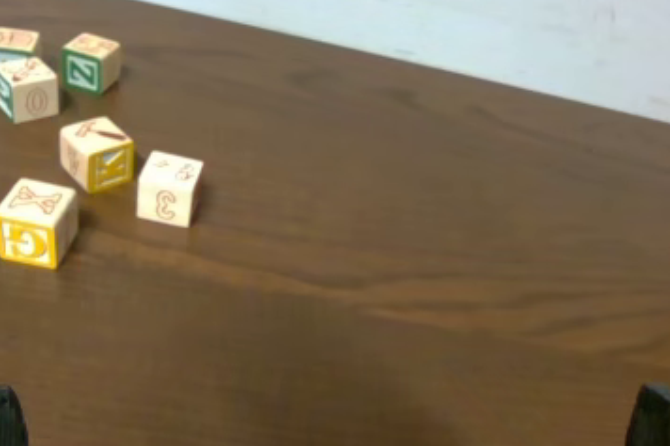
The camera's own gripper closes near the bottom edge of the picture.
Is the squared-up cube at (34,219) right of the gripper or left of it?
left

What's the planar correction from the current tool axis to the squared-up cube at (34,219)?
left 13.6 centimeters, down 5.0 centimeters

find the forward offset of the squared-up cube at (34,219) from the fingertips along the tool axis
19.1 centimeters

